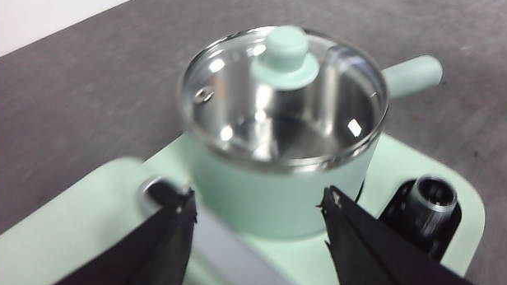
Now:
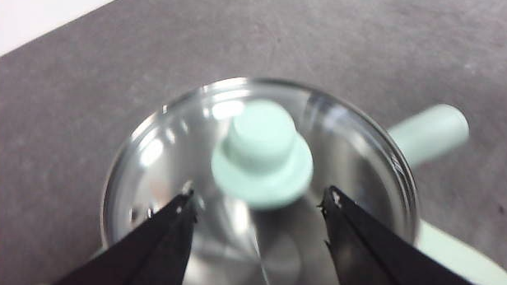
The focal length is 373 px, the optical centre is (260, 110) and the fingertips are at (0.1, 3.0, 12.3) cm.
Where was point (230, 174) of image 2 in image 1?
[263, 72]
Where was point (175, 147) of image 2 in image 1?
[230, 68]
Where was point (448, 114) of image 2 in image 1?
[427, 61]
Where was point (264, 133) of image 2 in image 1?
[287, 41]
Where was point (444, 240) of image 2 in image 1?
[419, 157]
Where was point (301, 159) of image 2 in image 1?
[311, 65]
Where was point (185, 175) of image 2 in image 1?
[234, 90]
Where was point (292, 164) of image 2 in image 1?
[304, 67]
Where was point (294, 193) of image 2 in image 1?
[304, 85]
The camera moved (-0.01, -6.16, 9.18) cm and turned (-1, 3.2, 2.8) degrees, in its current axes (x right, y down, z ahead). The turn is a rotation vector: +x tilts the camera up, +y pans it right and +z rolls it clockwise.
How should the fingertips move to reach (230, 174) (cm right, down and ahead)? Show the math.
Same point in image 1: (263, 72)
Lens distortion: small
With the camera's turn undone = (263, 72) rotated by (1, -3.2, -2.8) degrees = (240, 66)
Disparity in y = 66 - 174 = -108 px
Pixels from centre = 66 - 110 = -44 px
Depth = (focal length * move down - pixels from centre * move ahead) / disparity = (373 * (-6.16) - (-44) * 9.18) / (-108) = (-2297.68 - (-403.92)) / (-108) = -1893.76 / (-108) = 17.5 cm
Right of the camera = (x - centre x) * depth / focal length = (230 - 260) * 17.5 / 373 = -1.4 cm
Down from the camera = (y - centre y) * depth / focal length = (174 - 110) * 17.5 / 373 = 3.0 cm
Offset = (right, down, depth) - fingertips = (-1.4, 3.0, 17.5) - (0.1, 3.0, 12.3) = (-1.5, 0.0, 5.2) cm
Is that point where the fingertips would close? no
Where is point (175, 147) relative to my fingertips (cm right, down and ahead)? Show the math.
Same point in image 1: (230, 68)
Lens distortion: small
With the camera's turn undone = (230, 68) rotated by (1, -3.2, -2.8) degrees = (207, 63)
Disparity in y = 63 - 147 = -84 px
Pixels from centre = 63 - 110 = -47 px
Depth = (focal length * move down - pixels from centre * move ahead) / disparity = (373 * (-6.16) - (-47) * 9.18) / (-84) = (-2297.68 - (-431.46)) / (-84) = -1866.22 / (-84) = 22.2 cm
Right of the camera = (x - centre x) * depth / focal length = (175 - 260) * 22.2 / 373 = -5.1 cm
Down from the camera = (y - centre y) * depth / focal length = (147 - 110) * 22.2 / 373 = 2.2 cm
Offset = (right, down, depth) - fingertips = (-5.1, 2.2, 22.2) - (0.1, 3.0, 12.3) = (-5.2, -0.8, 9.9) cm
Is that point where the fingertips would close? no
